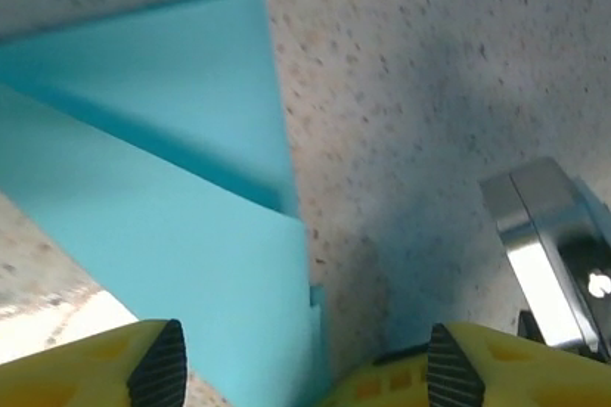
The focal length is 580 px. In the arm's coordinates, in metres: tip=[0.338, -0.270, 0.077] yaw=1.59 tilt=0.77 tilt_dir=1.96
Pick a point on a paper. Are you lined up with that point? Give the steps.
Paper: at (129, 130)
Where the gripper would land if lowered vertically: (129, 233)
Offset right in the picture ≈ 0.001 m
Offset up in the picture ≈ 0.026 m
Picture right, in the arm's axes = (cos(yaw), sin(yaw)) = (cos(1.59), sin(1.59)) = (-0.019, 1.000)
Picture up, in the arm's axes = (-sin(yaw), cos(yaw)) = (-1.000, -0.019)
Move = offset right · picture right + offset up · picture up = 0.001 · (-0.019, 1.000) + 0.026 · (-1.000, -0.019) = (-0.026, 0.001) m
New position = tip + move = (0.338, -0.270) + (-0.026, 0.001) = (0.312, -0.269) m
Length of the move = √((-0.026)² + 0.001²) = 0.026 m
Lined up (within 0.02 m)? 0.026 ≥ 0.02, so no
